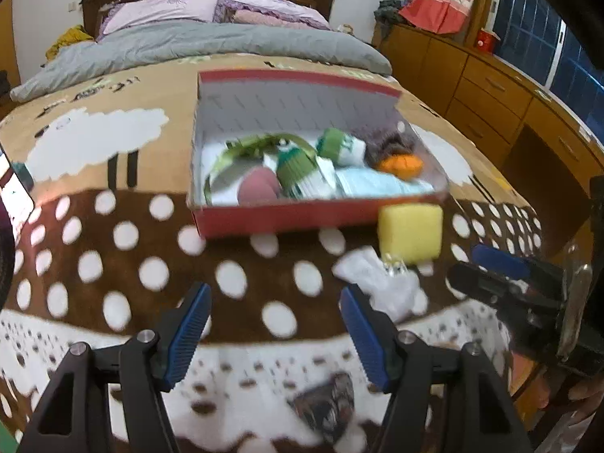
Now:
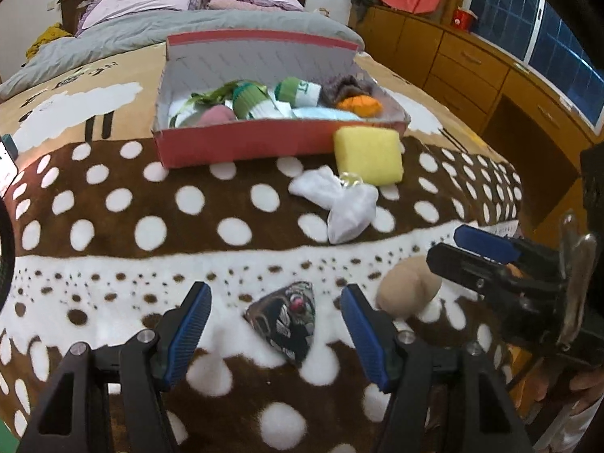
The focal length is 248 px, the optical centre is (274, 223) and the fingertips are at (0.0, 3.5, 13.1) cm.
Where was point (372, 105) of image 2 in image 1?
[415, 167]
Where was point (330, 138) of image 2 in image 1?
[375, 212]
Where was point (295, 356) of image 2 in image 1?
[333, 439]
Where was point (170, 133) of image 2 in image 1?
[211, 210]
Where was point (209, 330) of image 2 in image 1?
[257, 417]
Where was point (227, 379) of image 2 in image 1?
out of view
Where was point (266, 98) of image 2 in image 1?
[314, 168]
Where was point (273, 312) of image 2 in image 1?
[320, 411]
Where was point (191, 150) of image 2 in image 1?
[232, 224]
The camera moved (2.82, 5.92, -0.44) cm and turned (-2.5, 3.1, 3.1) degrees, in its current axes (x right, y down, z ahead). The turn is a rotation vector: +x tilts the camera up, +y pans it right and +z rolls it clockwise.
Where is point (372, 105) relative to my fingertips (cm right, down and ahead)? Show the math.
Match in image 1: (415, 167)
Lens distortion: too large to triangulate
Depth ~ 25.7 cm
Right of the camera ~ 11.9 cm
Down from the camera ~ -14.2 cm
From the fingertips = (right, down, depth) - fingertips = (11.9, -14.2, 25.7) - (0.0, 3.5, 13.1) = (11.9, -17.7, 12.6) cm
Between the fingers? no
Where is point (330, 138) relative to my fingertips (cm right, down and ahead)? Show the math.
Match in image 1: (375, 212)
Lens distortion: too large to triangulate
Depth ~ 23.3 cm
Right of the camera ~ 5.6 cm
Down from the camera ~ -8.5 cm
From the fingertips = (right, down, depth) - fingertips = (5.6, -8.5, 23.3) - (0.0, 3.5, 13.1) = (5.6, -12.0, 10.2) cm
Between the fingers? no
